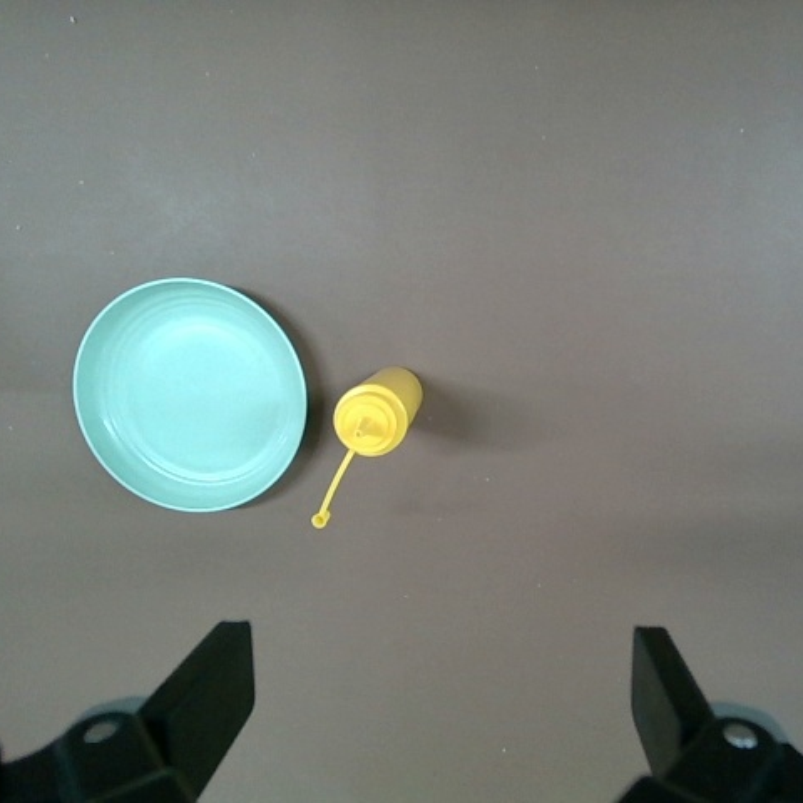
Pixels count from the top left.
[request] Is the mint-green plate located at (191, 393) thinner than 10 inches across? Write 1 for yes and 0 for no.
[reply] 1
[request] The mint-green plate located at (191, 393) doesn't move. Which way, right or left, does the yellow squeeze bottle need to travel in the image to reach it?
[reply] left
